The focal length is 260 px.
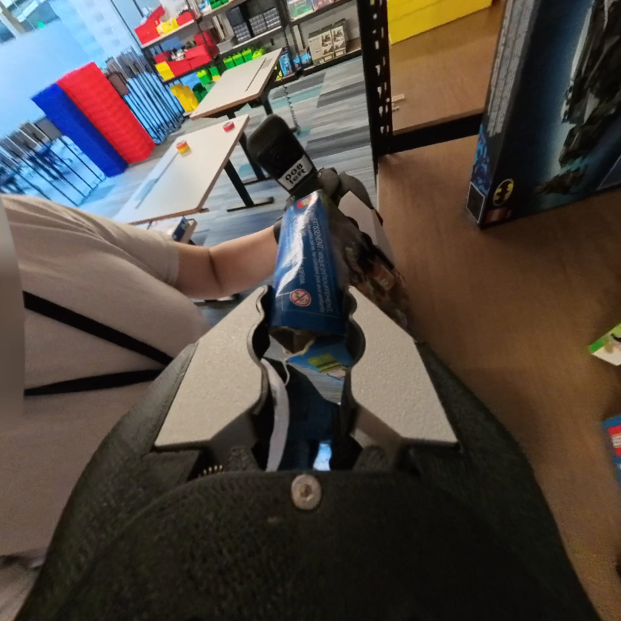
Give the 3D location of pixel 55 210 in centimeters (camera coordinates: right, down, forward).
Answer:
(-30.0, -11.7, 30.6)

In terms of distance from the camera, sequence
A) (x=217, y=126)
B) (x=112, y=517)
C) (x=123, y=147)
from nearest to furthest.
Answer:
(x=112, y=517) → (x=217, y=126) → (x=123, y=147)

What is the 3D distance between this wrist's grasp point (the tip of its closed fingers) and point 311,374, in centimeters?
138.7

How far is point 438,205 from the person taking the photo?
37.9 centimetres

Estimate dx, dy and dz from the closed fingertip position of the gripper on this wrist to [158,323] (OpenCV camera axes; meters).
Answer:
(-0.197, 0.031, 0.189)

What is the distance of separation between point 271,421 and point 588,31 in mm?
338

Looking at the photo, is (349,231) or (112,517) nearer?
(112,517)

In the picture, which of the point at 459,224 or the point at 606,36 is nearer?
the point at 606,36

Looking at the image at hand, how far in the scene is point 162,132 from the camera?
4907 millimetres

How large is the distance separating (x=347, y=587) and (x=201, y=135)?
9.174 feet

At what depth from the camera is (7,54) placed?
369.8 centimetres

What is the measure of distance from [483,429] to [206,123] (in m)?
5.792

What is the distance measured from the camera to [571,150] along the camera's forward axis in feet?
0.852

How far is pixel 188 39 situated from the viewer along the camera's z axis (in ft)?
14.392

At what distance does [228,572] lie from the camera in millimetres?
41

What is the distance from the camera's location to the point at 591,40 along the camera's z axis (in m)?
0.194

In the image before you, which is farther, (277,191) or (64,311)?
(277,191)

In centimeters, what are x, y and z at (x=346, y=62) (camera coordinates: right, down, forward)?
(60.0, -409.1, 429.4)

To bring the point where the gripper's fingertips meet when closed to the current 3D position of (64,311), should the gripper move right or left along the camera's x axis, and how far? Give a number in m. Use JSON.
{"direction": "left", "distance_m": 0.249}

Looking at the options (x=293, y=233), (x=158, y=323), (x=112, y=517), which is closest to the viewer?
(x=112, y=517)

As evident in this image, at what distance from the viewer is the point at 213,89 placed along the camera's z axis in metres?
2.757

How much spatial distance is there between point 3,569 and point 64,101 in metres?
5.991

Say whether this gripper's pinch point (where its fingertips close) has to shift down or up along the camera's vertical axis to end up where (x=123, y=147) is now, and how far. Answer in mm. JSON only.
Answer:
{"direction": "up", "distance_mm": 2842}

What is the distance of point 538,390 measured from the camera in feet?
0.751

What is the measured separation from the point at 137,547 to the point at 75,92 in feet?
20.194

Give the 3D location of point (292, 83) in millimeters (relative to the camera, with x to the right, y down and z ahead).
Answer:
(-311, -3929, 4518)
